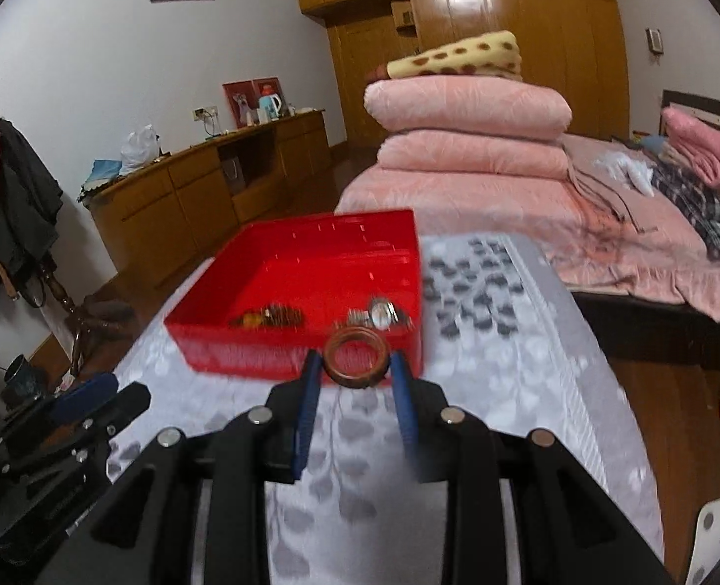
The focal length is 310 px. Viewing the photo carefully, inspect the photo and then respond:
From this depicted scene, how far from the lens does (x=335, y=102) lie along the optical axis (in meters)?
3.46

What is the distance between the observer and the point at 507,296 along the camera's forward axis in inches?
12.50

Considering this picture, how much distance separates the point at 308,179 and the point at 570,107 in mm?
2801

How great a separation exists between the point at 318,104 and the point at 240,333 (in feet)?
12.28

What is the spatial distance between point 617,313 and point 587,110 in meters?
2.89

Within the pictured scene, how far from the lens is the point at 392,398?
243mm

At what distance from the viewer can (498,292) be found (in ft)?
1.07

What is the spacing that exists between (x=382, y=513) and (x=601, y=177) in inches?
38.29

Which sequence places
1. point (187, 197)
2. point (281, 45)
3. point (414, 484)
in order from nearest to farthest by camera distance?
point (414, 484), point (187, 197), point (281, 45)

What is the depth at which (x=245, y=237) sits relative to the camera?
0.42 m

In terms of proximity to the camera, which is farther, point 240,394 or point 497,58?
point 497,58

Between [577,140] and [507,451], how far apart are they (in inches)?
80.53

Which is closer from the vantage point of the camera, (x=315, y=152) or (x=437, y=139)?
(x=437, y=139)

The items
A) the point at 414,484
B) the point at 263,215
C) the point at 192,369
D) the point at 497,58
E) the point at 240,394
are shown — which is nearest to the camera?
the point at 414,484

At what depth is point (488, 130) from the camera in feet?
2.50

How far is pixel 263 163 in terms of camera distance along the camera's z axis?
87.15 inches

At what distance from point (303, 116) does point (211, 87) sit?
33.87 inches

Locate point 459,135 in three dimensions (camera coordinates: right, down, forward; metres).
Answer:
(0.306, -0.475, 0.803)

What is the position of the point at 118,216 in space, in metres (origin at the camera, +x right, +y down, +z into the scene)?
(-1.202, -0.373, 1.123)

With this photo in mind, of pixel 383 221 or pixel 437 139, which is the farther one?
pixel 437 139

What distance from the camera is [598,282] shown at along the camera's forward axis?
2.051ft

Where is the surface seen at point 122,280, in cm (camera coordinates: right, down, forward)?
(-153.8, -6.8, 152.2)

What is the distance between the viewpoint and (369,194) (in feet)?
2.71
